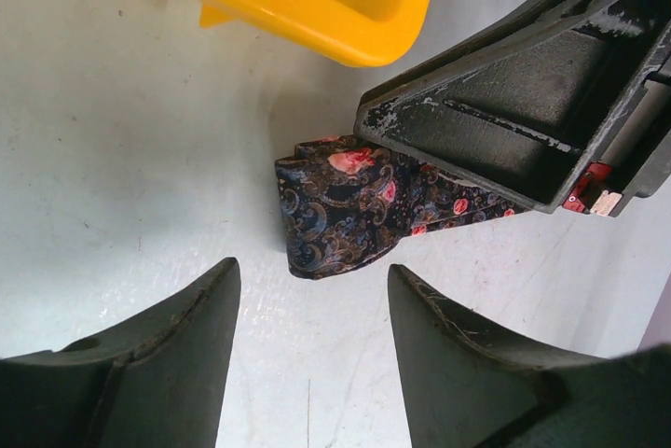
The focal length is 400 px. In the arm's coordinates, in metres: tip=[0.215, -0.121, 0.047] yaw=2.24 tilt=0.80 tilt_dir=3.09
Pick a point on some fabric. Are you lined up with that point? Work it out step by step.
Fabric: at (365, 198)
Going straight down, the gripper lands at: (285, 256)
Gap right in the image ~ 0.032 m
Gap up in the image ~ 0.022 m
Image right, in the arm's axes = (cos(yaw), sin(yaw)) = (cos(2.24), sin(2.24)) = (-0.620, 0.784)
Image up, in the arm's axes = (-sin(yaw), cos(yaw)) = (-0.784, -0.620)
Move = gap right * image right + gap up * image up = 0.032 * (-0.620, 0.784) + 0.022 * (-0.784, -0.620) = (-0.037, 0.011) m
Goal = tip + move = (0.215, -0.121) + (-0.037, 0.011) = (0.178, -0.110) m
Length of the move = sqrt((-0.037)**2 + 0.011**2) = 0.039 m
Lined up (within 0.02 m)? 0.039 >= 0.02, so no
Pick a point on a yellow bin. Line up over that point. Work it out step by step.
Yellow bin: at (360, 32)
Going straight down, the gripper lands at: (285, 256)
Gap right in the image ~ 0.002 m
Gap up in the image ~ 0.079 m
Image right, in the arm's axes = (cos(yaw), sin(yaw)) = (cos(2.24), sin(2.24)) = (-0.620, 0.784)
Image up, in the arm's axes = (-sin(yaw), cos(yaw)) = (-0.784, -0.620)
Move = gap right * image right + gap up * image up = 0.002 * (-0.620, 0.784) + 0.079 * (-0.784, -0.620) = (-0.063, -0.047) m
Goal = tip + move = (0.215, -0.121) + (-0.063, -0.047) = (0.152, -0.168) m
Length of the move = sqrt((-0.063)**2 + (-0.047)**2) = 0.079 m
Lined up before moving (within 0.02 m)? 0.079 >= 0.02, so no
